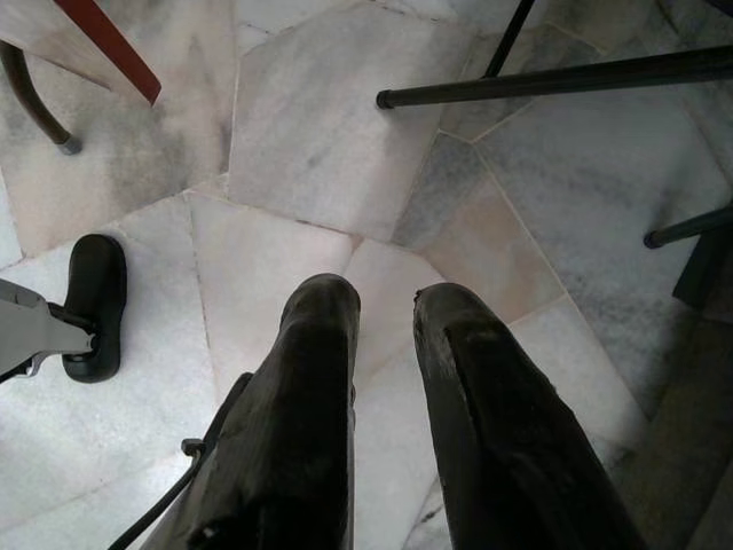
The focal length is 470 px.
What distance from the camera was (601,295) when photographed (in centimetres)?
66.1

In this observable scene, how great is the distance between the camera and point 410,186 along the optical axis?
2.108 feet

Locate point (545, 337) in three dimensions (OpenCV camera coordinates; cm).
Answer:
(25.4, 9.2, 65.8)

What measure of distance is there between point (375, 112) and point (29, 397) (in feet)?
1.994

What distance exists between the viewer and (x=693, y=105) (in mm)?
660

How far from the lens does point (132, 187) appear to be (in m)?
0.622

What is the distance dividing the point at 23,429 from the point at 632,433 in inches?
33.54

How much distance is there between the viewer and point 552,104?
2.124 ft

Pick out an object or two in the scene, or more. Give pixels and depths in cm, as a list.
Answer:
- floor [309,127]: 63.3 cm

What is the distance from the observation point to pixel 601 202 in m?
0.657

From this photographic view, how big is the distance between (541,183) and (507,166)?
0.053 m

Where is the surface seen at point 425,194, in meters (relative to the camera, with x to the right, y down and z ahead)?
(0.081, -0.109, 0.644)

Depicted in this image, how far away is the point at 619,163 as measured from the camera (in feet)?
2.153

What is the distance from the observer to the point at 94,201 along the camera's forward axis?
620mm

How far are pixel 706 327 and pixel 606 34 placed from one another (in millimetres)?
417
